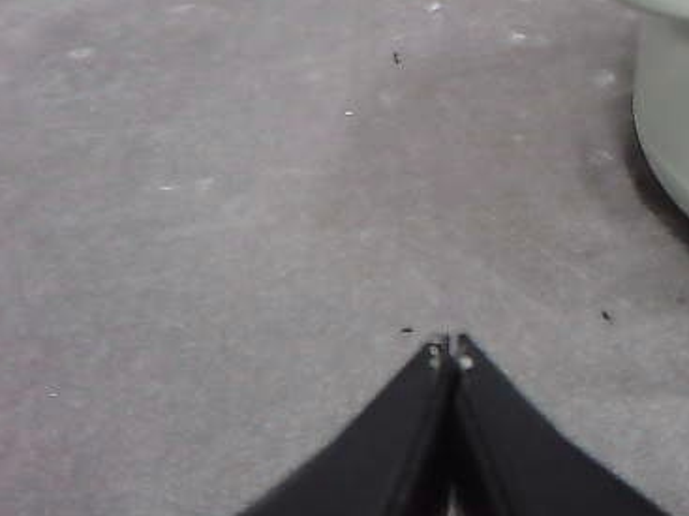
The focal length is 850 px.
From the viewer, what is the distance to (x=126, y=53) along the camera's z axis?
22.77 inches

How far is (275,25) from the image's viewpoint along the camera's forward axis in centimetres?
58.5

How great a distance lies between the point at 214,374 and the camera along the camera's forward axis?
1.030 feet

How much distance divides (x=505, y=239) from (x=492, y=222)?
0.014m

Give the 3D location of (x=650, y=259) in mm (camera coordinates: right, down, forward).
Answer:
(119, 1, 322)

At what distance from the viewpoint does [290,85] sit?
50.3cm

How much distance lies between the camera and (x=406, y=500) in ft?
0.297

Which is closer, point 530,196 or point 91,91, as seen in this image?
point 530,196

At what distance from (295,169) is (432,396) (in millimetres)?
320

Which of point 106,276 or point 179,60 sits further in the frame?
point 179,60

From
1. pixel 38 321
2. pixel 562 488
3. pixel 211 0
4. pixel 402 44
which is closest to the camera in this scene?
pixel 562 488

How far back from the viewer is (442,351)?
125 mm

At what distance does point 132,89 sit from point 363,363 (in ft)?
0.971

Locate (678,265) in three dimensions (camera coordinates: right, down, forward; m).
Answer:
(0.128, 0.003, 0.316)

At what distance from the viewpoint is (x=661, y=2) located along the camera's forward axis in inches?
9.21

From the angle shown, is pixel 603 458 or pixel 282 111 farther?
pixel 282 111

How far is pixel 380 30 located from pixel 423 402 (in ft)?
1.562

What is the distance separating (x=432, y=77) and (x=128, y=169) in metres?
0.172

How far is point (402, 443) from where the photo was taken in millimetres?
96

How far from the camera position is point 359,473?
0.090m

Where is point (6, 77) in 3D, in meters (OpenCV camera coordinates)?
(-0.215, -0.117, 0.572)

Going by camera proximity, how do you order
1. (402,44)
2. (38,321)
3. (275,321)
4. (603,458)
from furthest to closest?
1. (402,44)
2. (38,321)
3. (275,321)
4. (603,458)

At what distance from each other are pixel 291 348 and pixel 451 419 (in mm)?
207
